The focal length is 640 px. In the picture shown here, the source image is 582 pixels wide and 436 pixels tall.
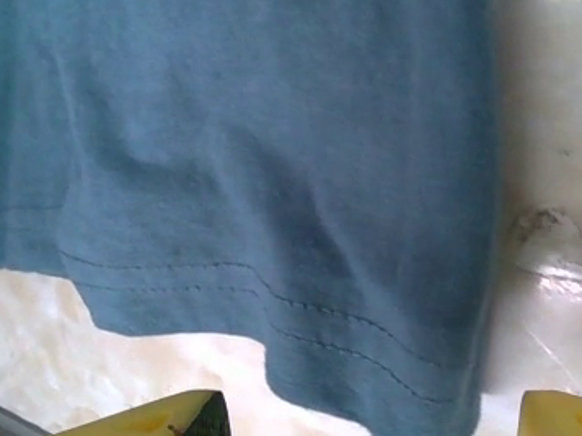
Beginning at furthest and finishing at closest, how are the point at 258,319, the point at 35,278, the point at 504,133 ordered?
the point at 35,278
the point at 258,319
the point at 504,133

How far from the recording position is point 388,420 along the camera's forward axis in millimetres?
114

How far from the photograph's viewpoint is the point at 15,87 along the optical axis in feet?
0.627

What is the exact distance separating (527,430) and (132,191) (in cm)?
10.0

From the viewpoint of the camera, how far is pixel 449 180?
100 millimetres

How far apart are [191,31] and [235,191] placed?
0.112 feet

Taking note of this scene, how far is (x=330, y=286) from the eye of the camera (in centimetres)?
12.3

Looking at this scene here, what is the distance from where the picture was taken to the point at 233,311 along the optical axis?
15.0 centimetres

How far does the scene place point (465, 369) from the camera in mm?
105

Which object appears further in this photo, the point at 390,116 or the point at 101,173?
the point at 101,173

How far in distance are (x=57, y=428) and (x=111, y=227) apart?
145 mm

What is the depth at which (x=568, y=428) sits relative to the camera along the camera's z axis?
0.245ft

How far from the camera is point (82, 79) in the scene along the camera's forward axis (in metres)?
0.161

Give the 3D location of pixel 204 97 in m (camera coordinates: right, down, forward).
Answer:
(-0.018, -0.026, 0.137)

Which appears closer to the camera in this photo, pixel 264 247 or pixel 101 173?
pixel 264 247

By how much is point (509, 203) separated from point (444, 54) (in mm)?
27

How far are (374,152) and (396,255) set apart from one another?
0.72 inches

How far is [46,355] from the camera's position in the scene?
0.250 m

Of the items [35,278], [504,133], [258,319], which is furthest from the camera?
[35,278]

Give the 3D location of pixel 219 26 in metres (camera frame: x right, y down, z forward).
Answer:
(-0.014, -0.038, 0.127)

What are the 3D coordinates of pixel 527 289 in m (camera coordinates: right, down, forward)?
(0.040, 0.012, 0.105)

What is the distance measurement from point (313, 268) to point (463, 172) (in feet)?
0.129

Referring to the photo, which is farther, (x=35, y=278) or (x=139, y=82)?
(x=35, y=278)
